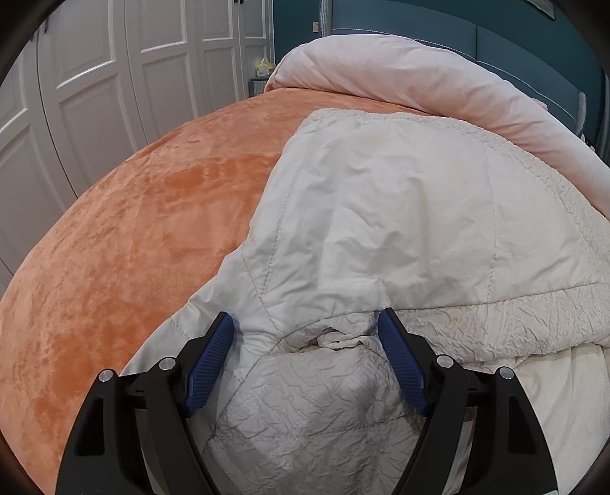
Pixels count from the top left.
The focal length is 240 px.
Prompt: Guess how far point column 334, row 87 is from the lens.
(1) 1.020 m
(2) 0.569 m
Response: 2

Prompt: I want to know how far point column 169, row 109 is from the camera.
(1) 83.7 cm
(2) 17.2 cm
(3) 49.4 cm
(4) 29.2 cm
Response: 1

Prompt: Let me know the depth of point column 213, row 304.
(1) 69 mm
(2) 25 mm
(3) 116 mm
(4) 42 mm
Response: 3

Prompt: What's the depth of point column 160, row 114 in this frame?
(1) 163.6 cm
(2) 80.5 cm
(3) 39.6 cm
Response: 2

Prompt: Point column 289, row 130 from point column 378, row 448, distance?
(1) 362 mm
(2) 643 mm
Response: 1

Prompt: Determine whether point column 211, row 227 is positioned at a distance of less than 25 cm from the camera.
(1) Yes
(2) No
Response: 1

